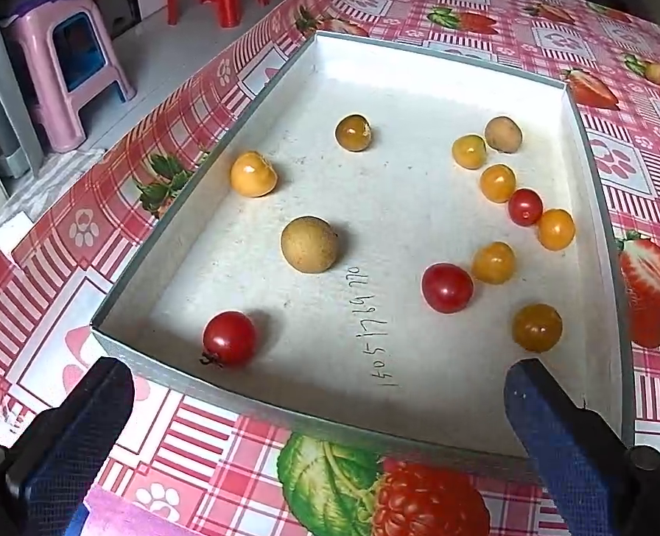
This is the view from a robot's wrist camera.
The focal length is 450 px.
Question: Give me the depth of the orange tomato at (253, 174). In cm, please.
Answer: Estimated at 23.5 centimetres.

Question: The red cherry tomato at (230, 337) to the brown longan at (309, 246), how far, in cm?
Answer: Straight line: 5.3 centimetres.

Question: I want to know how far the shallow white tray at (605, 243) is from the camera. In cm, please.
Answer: Roughly 19.8 centimetres from the viewpoint.

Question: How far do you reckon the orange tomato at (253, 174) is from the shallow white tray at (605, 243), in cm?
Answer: About 18.7 centimetres, straight-line.

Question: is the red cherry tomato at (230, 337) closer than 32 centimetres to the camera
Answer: yep

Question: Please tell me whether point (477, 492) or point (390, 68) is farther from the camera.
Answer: It's point (390, 68).

